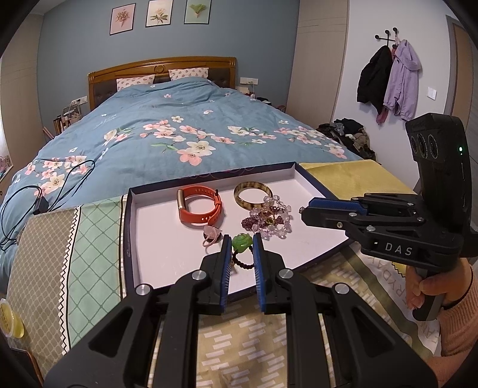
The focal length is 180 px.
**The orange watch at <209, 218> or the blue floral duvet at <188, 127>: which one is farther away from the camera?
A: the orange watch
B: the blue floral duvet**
B: the blue floral duvet

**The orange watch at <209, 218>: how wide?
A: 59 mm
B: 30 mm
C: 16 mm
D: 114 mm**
A: 59 mm

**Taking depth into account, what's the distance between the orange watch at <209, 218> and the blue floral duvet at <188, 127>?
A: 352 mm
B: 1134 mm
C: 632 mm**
C: 632 mm

